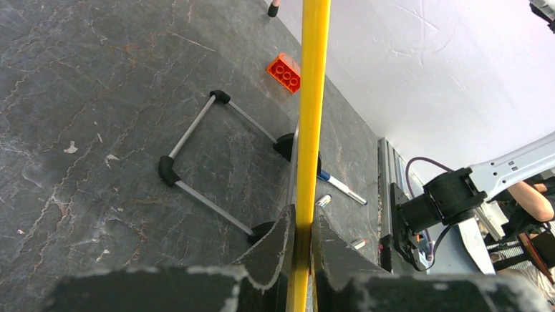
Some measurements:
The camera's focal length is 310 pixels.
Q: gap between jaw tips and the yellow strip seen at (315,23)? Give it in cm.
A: About 9.2 centimetres
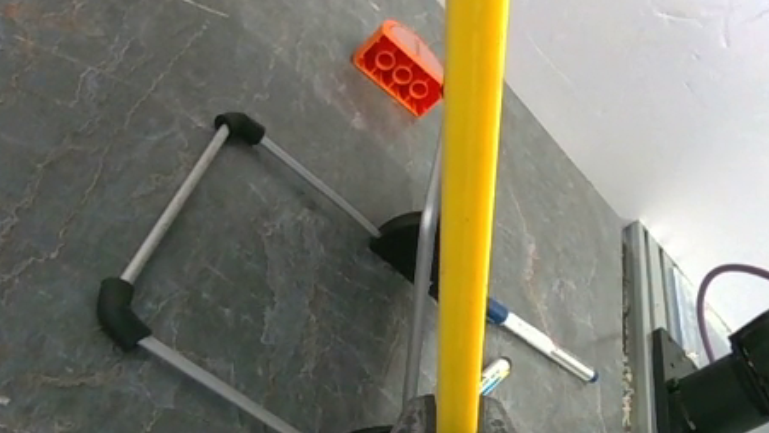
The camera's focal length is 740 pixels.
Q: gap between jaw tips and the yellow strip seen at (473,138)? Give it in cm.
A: About 7.7 centimetres
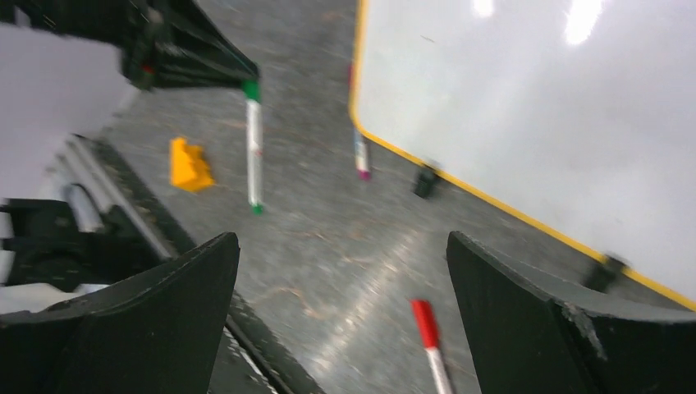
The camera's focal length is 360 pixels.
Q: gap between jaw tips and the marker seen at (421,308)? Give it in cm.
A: About 18.8 centimetres
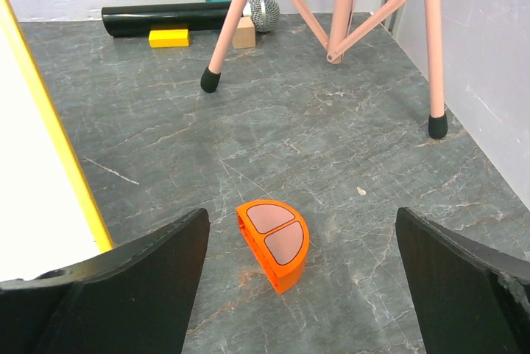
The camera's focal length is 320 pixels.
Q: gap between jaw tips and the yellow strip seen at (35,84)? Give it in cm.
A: About 13.6 centimetres
